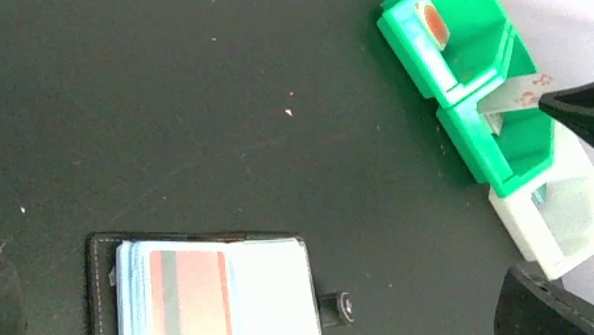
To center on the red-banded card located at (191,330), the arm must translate left.
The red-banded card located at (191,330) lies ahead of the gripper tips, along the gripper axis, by 0.114 m.
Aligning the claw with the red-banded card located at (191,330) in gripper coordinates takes 0.035 m left and 0.133 m down.
